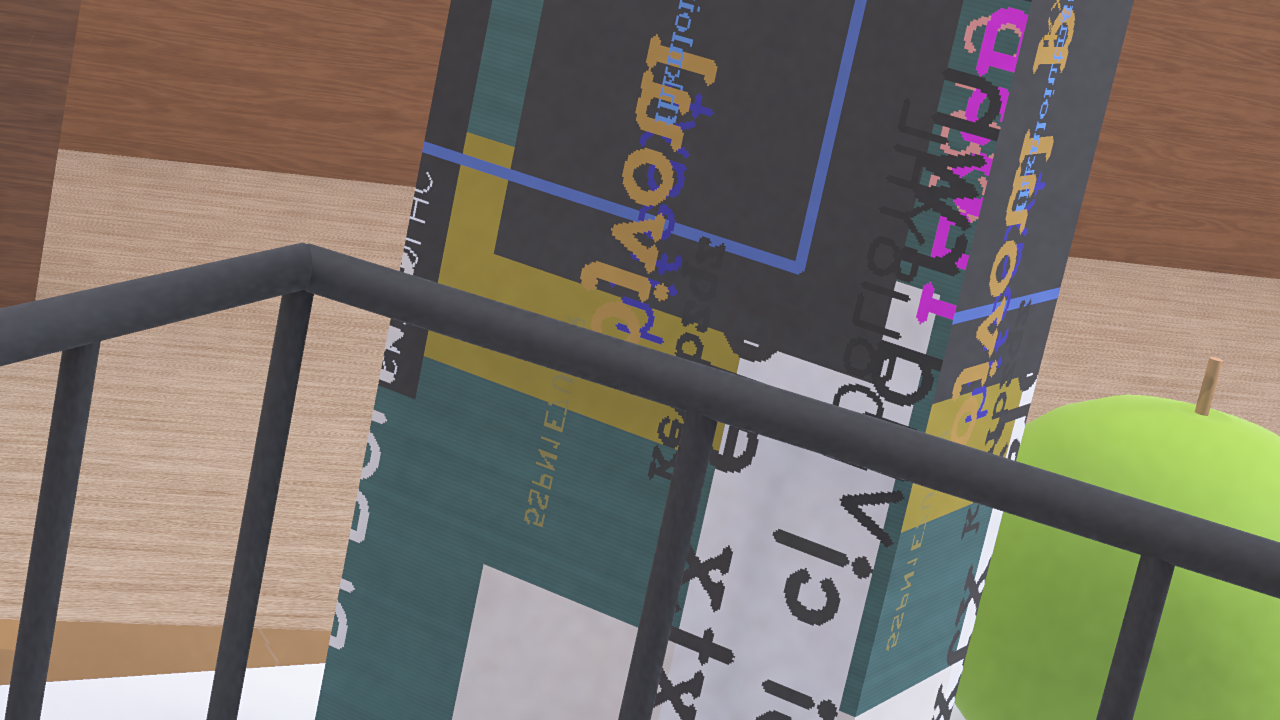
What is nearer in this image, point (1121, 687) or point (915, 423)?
point (1121, 687)

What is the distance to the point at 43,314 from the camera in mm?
282

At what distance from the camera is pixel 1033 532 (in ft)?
1.42

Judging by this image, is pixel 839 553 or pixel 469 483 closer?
pixel 839 553

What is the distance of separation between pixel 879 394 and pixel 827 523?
0.063 ft

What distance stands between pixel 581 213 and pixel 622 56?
2.3cm

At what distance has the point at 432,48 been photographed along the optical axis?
13.323 ft

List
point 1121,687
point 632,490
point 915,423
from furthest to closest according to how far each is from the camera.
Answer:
point 632,490 → point 915,423 → point 1121,687

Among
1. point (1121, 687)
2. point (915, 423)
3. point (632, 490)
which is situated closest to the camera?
point (1121, 687)

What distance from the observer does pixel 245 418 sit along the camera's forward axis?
273.7cm

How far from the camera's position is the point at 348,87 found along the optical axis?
13.183ft

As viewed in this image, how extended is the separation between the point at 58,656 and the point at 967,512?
0.17 meters

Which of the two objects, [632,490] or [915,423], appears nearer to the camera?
[915,423]

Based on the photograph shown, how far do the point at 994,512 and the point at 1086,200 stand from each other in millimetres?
4462

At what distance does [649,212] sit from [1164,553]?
8.8 cm

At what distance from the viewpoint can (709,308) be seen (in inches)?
13.49

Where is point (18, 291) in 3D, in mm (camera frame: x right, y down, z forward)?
(-705, -78, 2876)

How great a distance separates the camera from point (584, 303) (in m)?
0.35

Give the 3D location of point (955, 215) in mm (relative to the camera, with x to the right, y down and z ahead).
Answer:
(40, -18, 323)

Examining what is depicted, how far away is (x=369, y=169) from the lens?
13.381 ft

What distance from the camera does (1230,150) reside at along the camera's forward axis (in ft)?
15.94

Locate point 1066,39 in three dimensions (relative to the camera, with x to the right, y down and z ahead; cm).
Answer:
(5.5, -4.2, 32.9)

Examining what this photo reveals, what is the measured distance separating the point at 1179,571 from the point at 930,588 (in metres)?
0.09
